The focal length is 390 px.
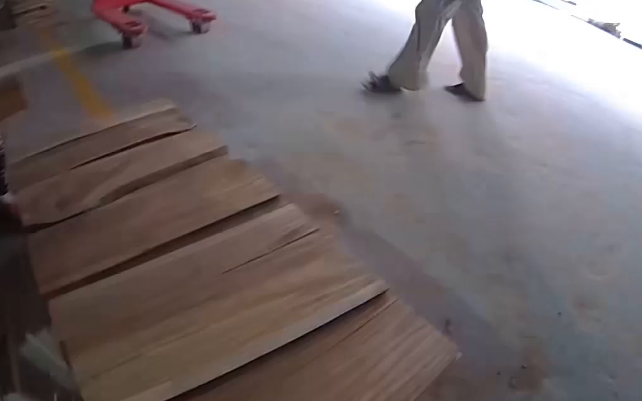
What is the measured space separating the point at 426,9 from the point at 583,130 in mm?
1077

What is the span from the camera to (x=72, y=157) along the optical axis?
73.9 cm

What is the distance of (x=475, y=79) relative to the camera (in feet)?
6.359

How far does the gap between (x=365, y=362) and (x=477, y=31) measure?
1.824 meters

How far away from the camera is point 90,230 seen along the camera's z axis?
0.604 meters

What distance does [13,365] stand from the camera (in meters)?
0.590

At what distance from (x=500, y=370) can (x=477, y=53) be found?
165.8cm

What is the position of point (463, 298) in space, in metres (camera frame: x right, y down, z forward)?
(0.360, 0.251, 0.922)

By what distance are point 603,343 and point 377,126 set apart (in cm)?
120.2

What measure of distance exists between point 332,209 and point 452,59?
125.1 cm

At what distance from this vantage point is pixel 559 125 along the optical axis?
1765mm

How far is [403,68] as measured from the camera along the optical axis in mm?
1815

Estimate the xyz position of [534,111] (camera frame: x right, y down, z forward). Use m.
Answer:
(1.187, -0.472, 1.883)

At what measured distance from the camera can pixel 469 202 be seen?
1226 mm

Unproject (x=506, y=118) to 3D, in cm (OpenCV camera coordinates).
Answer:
(96.4, -40.7, 182.2)

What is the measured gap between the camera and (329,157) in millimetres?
1406

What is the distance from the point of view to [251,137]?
4.693ft
